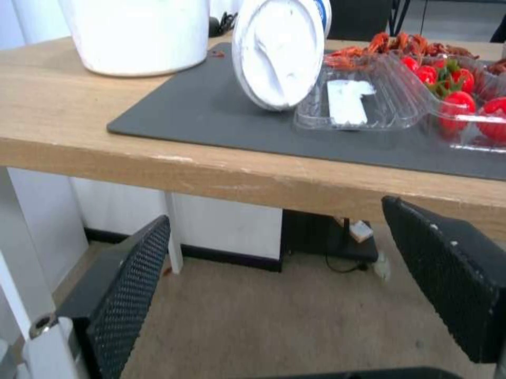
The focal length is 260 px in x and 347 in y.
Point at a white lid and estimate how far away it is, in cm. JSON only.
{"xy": [278, 40], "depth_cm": 23.0}
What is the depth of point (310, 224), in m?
1.217
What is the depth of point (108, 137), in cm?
22.7
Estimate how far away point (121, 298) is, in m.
0.079
